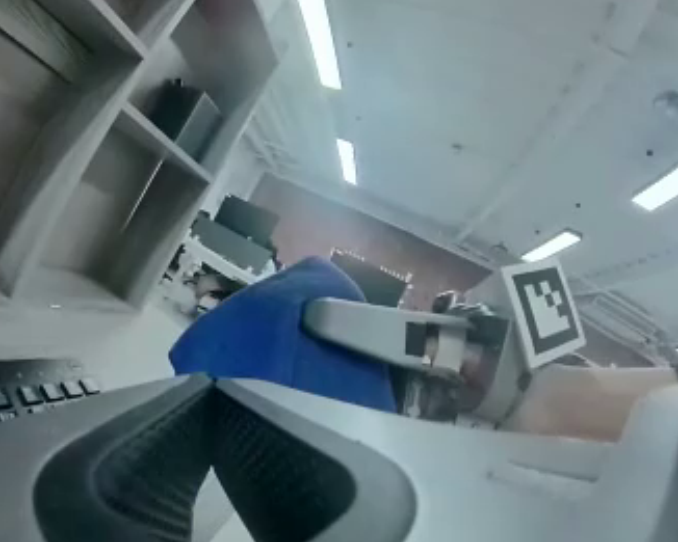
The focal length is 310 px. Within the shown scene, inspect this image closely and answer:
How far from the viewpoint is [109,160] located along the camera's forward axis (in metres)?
0.394

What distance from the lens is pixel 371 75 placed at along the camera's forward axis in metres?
2.569

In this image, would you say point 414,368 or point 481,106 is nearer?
point 414,368

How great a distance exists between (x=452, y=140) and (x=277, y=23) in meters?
1.946

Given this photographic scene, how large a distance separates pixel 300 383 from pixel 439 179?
4.015 meters

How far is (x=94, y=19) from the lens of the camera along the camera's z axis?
0.189 meters

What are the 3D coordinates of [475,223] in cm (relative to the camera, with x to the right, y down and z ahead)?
(182.0, -58.8, 433.9)

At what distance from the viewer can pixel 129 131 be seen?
1.196ft

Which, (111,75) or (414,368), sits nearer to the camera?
(414,368)

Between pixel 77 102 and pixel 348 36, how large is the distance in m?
2.573

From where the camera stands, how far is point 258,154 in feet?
14.711

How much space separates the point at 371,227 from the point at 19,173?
15.805 feet

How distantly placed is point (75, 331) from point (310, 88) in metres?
3.321

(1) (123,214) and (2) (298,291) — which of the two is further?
(1) (123,214)

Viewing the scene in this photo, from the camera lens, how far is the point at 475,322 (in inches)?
8.31

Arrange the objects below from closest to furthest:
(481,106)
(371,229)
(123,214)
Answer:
(123,214) → (481,106) → (371,229)

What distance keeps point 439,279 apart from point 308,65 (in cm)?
346.3

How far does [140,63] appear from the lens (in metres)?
0.250

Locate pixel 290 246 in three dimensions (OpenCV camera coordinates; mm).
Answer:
(-730, -378, 4836)

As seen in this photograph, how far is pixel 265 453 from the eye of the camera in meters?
0.088

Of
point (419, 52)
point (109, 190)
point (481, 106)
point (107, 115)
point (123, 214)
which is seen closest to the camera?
point (107, 115)

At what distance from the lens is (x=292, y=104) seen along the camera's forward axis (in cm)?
334.6

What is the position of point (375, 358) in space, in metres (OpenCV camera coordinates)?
(0.023, 0.052, 0.196)
